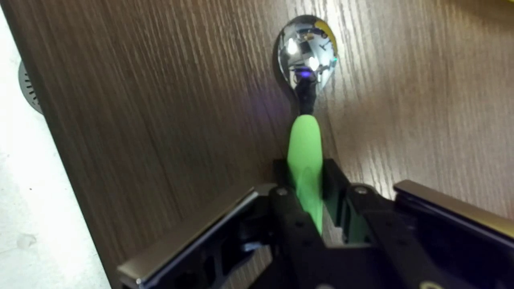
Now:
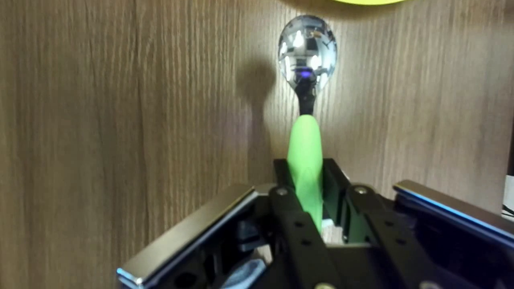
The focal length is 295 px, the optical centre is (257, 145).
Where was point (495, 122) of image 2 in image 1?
out of view
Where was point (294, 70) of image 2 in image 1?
moved
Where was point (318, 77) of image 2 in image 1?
moved
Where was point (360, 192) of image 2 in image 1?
on the gripper
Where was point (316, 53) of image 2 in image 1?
moved
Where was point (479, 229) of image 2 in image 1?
on the gripper
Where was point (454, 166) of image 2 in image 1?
out of view
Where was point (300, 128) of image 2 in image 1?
moved
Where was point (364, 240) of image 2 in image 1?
on the gripper
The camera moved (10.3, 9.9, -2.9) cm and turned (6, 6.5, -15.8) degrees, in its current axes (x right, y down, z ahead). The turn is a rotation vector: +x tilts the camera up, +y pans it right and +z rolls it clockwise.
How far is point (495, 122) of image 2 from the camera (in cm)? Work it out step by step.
Same point in image 1: out of view, so can't triangulate
Depth by eye ≈ 24.8 cm
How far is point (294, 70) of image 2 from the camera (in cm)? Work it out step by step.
Same point in image 1: it moved, so can't triangulate
Depth by eye ≈ 15.6 cm
